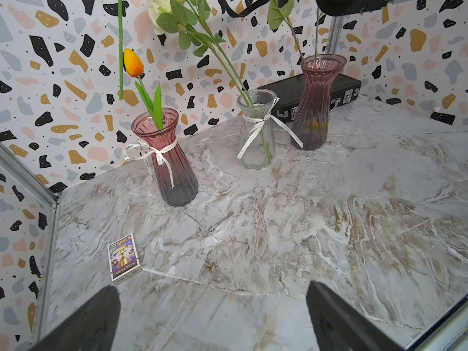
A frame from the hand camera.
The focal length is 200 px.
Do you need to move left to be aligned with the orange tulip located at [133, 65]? yes
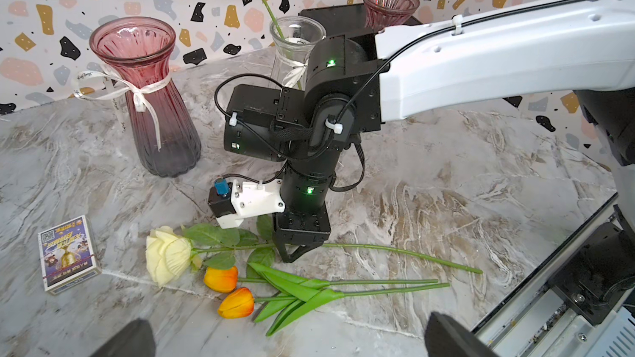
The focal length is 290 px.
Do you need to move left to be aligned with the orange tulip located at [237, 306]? yes
